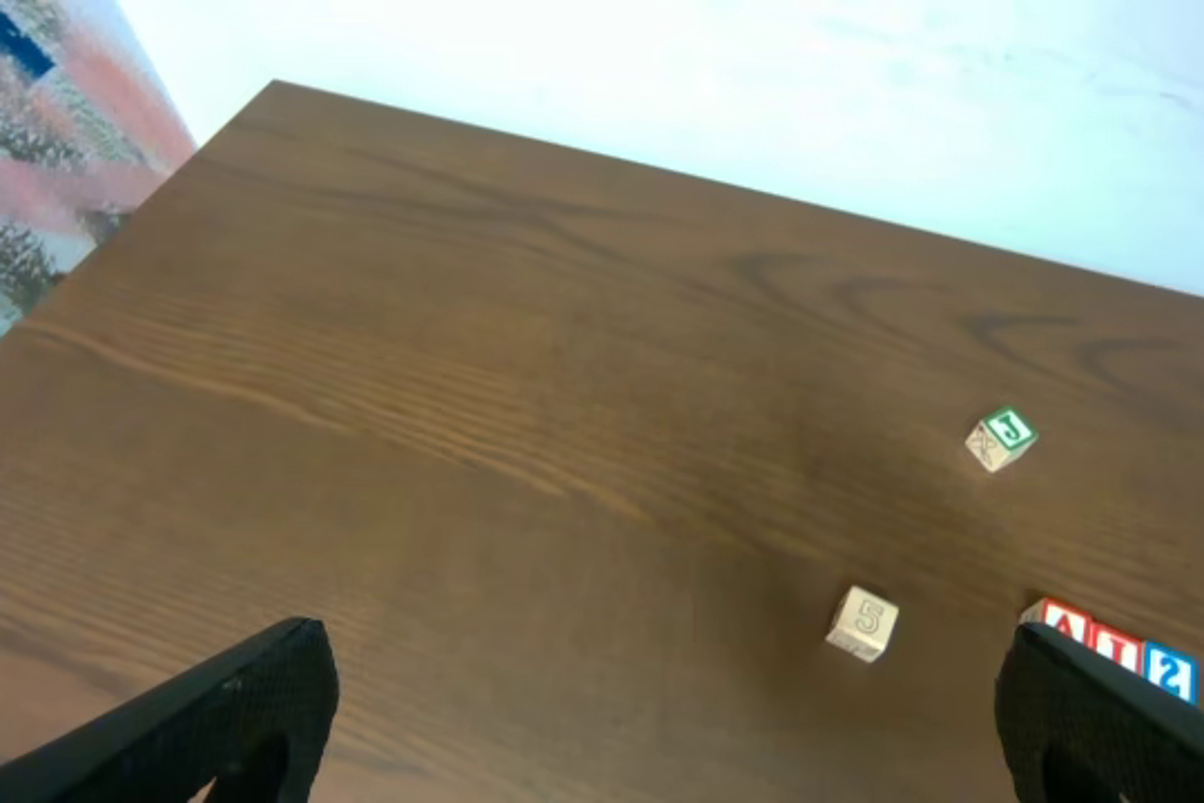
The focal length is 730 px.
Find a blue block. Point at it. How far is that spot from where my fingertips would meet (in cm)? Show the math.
Where the fingertips would meet: at (653, 658), depth ≈ 9.5 cm
Blue block: at (1173, 670), depth ≈ 41.8 cm
Ahead = object depth - fingertip depth = 41.8 - 9.5 = 32.3 cm
Right of the fingertips ≈ 30.0 cm
Down from the fingertips ≈ 12.3 cm
Straight-line distance = √(ahead² + right² + down²) = √(32.3² + 30.0² + 12.3²) = 45.8 cm
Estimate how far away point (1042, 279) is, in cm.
63.1
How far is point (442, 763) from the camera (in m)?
0.40
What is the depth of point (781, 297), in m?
0.60
